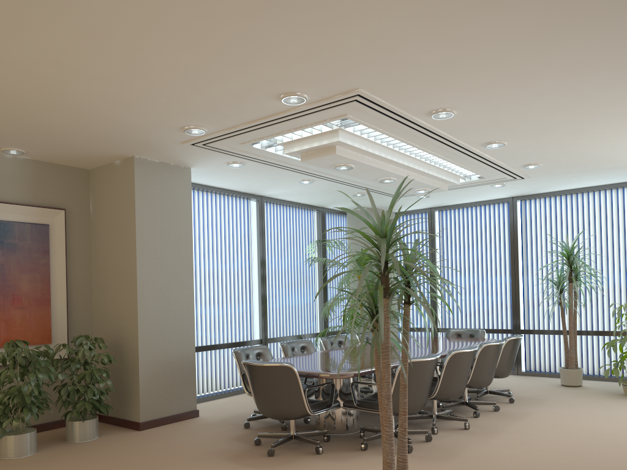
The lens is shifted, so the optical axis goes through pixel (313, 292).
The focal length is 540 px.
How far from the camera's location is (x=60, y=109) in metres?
4.50

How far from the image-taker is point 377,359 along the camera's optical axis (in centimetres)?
300

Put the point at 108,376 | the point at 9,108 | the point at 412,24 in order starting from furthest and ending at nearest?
1. the point at 108,376
2. the point at 9,108
3. the point at 412,24

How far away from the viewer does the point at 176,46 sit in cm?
343

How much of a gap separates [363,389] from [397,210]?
4233 millimetres

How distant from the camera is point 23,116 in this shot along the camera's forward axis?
15.2 feet

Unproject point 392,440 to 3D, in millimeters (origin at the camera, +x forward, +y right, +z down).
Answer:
(2854, 416, 782)

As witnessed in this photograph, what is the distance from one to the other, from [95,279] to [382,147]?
3.71 metres

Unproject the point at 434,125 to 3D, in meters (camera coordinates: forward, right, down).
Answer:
(5.18, 1.16, -1.60)

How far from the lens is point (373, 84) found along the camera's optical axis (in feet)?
13.5

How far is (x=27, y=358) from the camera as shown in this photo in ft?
16.9

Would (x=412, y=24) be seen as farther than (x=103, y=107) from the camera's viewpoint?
No

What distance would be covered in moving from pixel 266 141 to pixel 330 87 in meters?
1.72

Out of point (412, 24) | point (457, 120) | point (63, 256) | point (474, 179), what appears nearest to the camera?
point (412, 24)

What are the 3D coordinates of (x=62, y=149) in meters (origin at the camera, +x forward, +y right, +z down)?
(5.64, -2.62, -1.50)

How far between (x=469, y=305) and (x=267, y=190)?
14.2 ft

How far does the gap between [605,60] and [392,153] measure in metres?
2.55

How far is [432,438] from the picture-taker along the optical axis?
17.5ft

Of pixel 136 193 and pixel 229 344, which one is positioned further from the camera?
pixel 229 344

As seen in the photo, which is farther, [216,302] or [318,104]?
[216,302]

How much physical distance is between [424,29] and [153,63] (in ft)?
5.93

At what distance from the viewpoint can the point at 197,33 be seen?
3.27m

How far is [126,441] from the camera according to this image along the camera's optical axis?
18.1 feet
